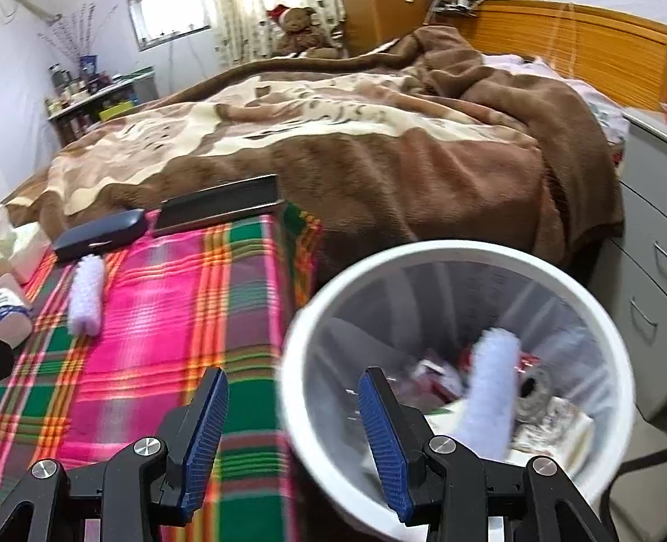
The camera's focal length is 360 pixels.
I need the actual distance from the surface at (380, 15) to the white trash bin at (591, 322), not the on-screen one. Measure in centimeters. A rough figure will do.
Roughly 191cm.
What is the depth value of the white trash bin at (591, 322) in centimeters? A rough figure will do.
I'd say 22cm.
Tell me the distance between the camera and the surface at (241, 203). Measure in centimeters. A rough figure will do.
The depth is 39cm.
what is distance of the surface at (469, 17) to the camera
Measure in centimeters. A rough figure will do.
136cm or so.
Which of the surface at (522, 409) and the surface at (449, 292) is at the front, depth-wise?
The surface at (522, 409) is the nearer one.
For this image, is the surface at (380, 15) less than 280cm away from the camera?
Yes.
